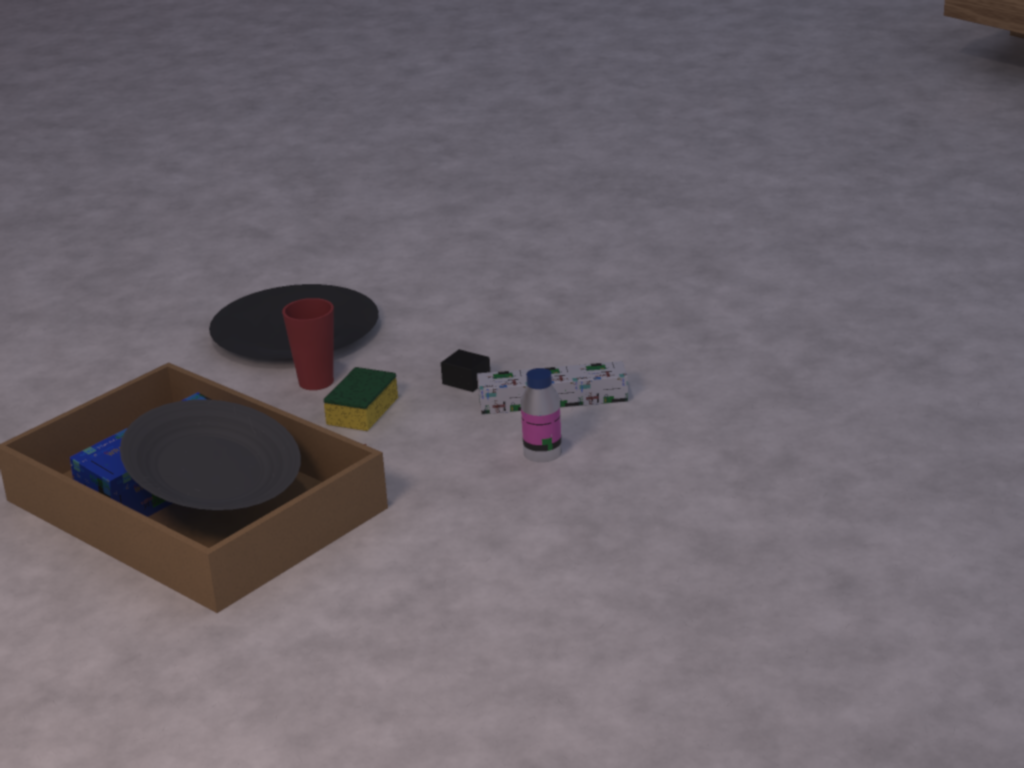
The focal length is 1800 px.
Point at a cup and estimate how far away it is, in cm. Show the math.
Location: (311, 341)
Endpoints: (307, 299), (315, 389)
Span in the image = sqrt((315 - 307)^2 + (389 - 299)^2) = 90 px
Real span ≈ 11.7 cm
Depth = focal length * real span / span in the image = 1800 * 11.7 / 90 = 234.0 cm
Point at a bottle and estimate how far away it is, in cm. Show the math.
Location: (541, 417)
Endpoints: (538, 368), (542, 461)
Span in the image = sqrt((542 - 538)^2 + (461 - 368)^2) = 93 px
Real span ≈ 11.4 cm
Depth = focal length * real span / span in the image = 1800 * 11.4 / 93 = 220.6 cm
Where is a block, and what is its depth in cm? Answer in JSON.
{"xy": [464, 369], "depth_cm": 231.1}
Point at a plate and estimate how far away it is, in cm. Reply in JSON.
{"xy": [264, 322], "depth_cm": 252.5}
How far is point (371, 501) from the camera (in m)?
2.057
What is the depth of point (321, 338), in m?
2.310
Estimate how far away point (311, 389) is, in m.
2.347
